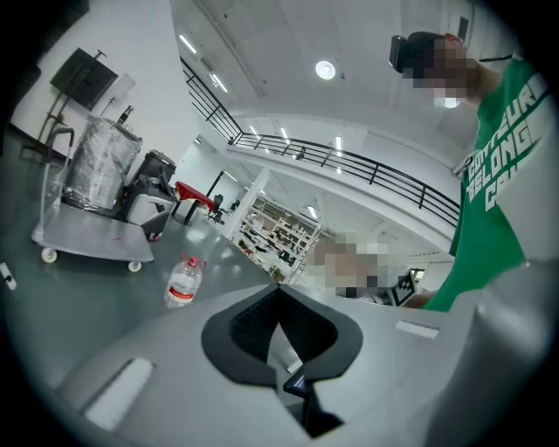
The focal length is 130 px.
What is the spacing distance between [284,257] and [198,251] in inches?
129.02

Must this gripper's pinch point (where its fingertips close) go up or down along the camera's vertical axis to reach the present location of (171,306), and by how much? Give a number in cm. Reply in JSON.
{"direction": "down", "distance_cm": 65.2}

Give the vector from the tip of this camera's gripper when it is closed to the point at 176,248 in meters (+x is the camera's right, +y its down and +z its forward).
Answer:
(-1.535, 0.361, 1.567)

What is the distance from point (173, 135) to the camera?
81.96 inches

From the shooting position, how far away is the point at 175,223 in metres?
2.378

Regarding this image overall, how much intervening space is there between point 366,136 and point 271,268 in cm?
473.4

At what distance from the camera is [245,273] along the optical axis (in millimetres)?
2438

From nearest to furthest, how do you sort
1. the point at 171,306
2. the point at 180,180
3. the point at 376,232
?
the point at 171,306 < the point at 376,232 < the point at 180,180

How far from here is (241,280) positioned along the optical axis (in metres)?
2.072

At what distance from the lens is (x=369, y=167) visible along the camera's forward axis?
273.5 cm

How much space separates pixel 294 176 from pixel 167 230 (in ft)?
9.970

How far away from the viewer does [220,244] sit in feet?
10.122

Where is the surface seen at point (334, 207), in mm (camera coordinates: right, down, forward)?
(1892, -465, 4305)

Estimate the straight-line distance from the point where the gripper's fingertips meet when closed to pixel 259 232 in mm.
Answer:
3310

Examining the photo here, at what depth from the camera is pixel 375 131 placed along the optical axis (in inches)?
115.49

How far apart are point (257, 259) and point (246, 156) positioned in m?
3.420

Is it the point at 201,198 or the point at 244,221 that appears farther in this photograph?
the point at 244,221

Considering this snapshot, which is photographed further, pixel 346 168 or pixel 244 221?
pixel 244 221

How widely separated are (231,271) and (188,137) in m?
3.059

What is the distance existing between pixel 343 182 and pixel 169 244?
11.376ft

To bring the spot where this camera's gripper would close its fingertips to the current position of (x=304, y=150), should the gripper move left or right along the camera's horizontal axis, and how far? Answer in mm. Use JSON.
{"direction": "right", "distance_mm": 768}

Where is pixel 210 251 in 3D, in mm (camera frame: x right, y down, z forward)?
(-1314, 603, 2366)

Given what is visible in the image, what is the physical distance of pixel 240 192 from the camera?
7.763m

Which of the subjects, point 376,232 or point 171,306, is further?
point 376,232

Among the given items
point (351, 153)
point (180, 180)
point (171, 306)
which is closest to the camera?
point (171, 306)

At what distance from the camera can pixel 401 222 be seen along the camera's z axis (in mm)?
2115

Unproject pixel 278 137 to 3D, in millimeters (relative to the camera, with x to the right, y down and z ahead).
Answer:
(-17, -2877, 4105)
